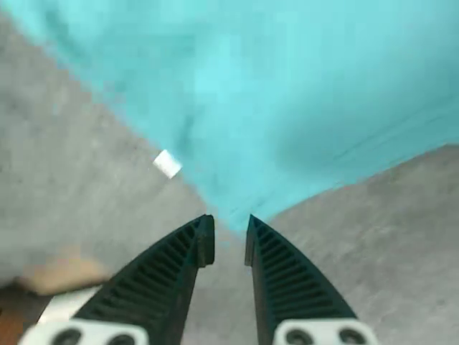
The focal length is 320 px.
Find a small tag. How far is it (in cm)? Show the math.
Location: (167, 164)
Endpoints: (157, 155), (177, 172)
Apparent size = sqrt((177 - 157)^2 + (172 - 155)^2) = 26 px
Real size ≈ 1.5 cm
Distance from the camera = focal length * real size / apparent size = 320 * 1.5 / 26 = 18.5 cm
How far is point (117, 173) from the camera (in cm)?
19.4
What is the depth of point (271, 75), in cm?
15.8
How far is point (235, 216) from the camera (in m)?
0.203
